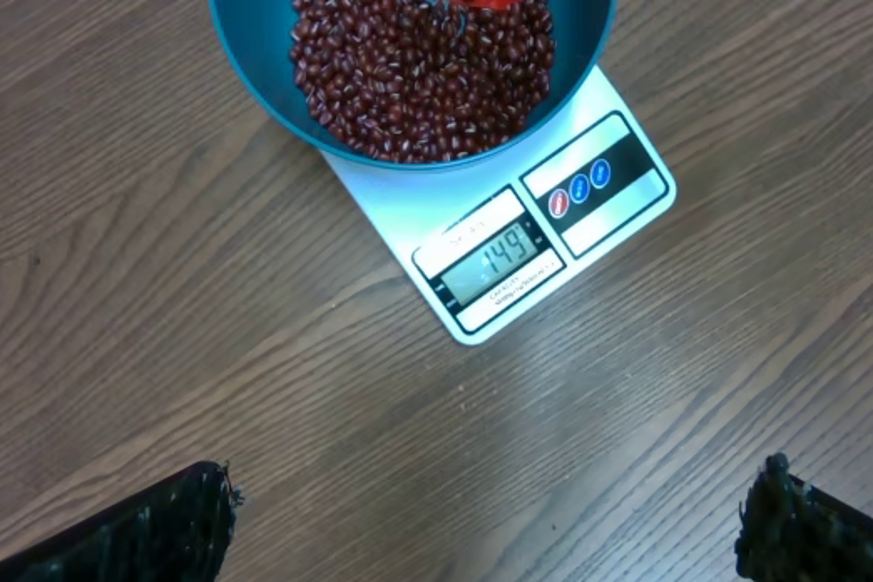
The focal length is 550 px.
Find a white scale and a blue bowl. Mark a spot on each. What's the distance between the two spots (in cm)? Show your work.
White scale: pixel (497, 226), depth ≈ 30.0 cm
Blue bowl: pixel (258, 44), depth ≈ 24.3 cm
Difference in the image plane ≈ 13.1 cm
Depth difference = 30.0 - 24.3 = 5.7 cm
Distance = √(difference in the image plane² + depth difference²) = √(13.1² + 5.7²) = 14.3 cm
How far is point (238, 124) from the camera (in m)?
0.32
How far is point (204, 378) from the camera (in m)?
0.31
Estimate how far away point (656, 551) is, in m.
0.32
